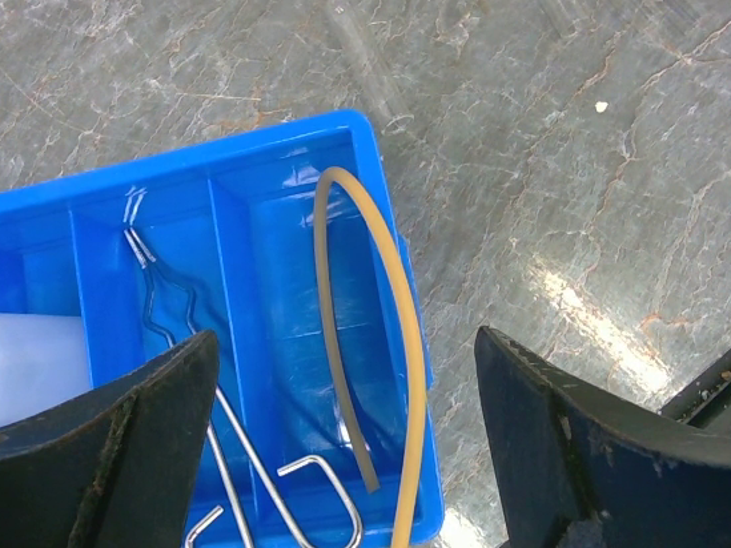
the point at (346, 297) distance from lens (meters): 0.319
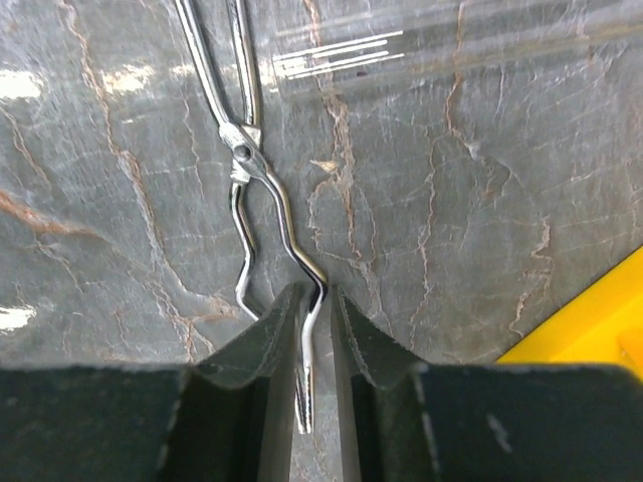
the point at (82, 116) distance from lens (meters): 0.123
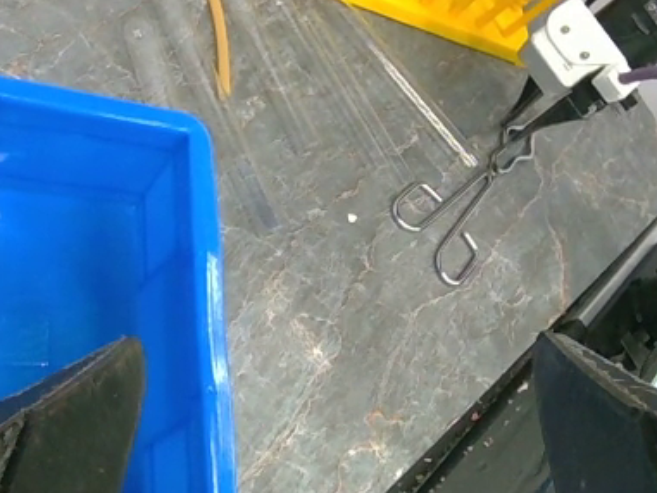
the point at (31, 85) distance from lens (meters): 0.276
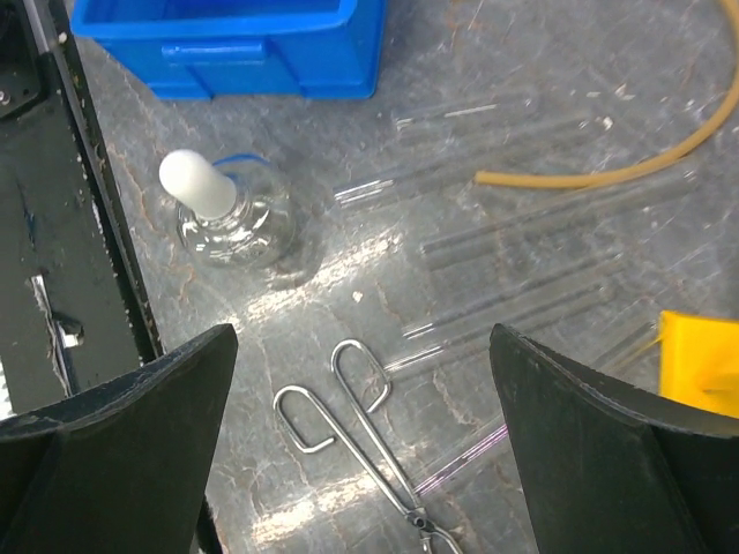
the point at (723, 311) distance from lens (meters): 0.263
